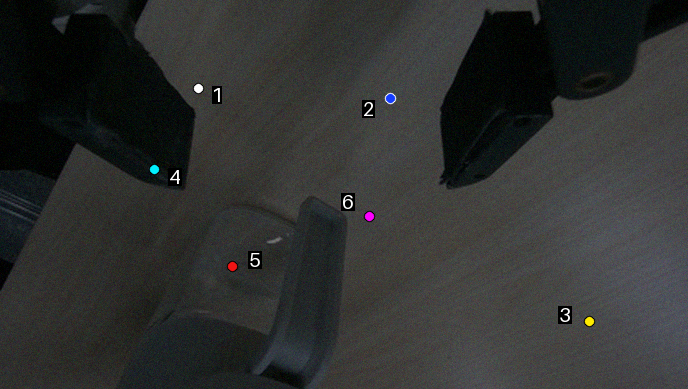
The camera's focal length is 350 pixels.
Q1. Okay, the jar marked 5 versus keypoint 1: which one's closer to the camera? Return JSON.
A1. {"estimate": "keypoint 1"}

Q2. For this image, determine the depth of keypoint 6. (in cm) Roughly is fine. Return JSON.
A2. {"estimate_cm": 19}

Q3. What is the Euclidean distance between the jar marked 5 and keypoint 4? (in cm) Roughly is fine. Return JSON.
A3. {"estimate_cm": 11}

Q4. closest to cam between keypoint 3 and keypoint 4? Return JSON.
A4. {"estimate": "keypoint 4"}

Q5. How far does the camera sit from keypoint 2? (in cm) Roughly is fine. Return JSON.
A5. {"estimate_cm": 15}

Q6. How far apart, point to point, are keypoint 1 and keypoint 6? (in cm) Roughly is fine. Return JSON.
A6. {"estimate_cm": 10}

